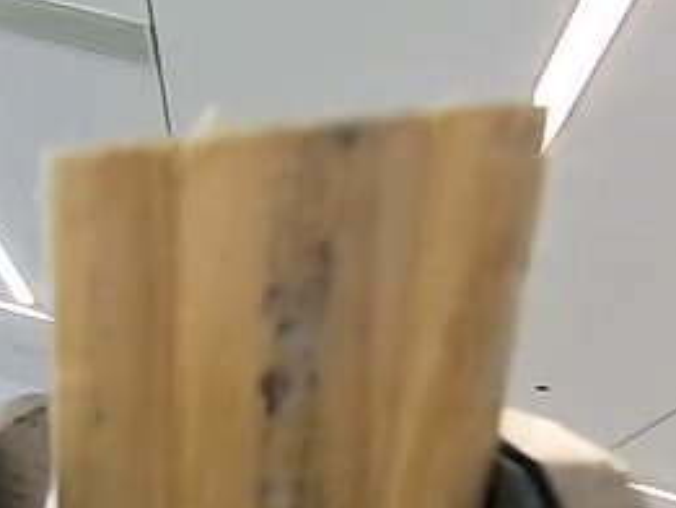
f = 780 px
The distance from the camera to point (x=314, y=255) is 7.1 cm.
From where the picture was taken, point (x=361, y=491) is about 7.4 cm away.
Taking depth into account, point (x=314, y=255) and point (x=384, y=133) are 1.2 cm apart.
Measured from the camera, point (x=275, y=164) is 7.1 cm away.
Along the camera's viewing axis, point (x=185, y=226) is 7.1 cm out.
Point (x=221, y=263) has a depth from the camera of 7.1 cm.
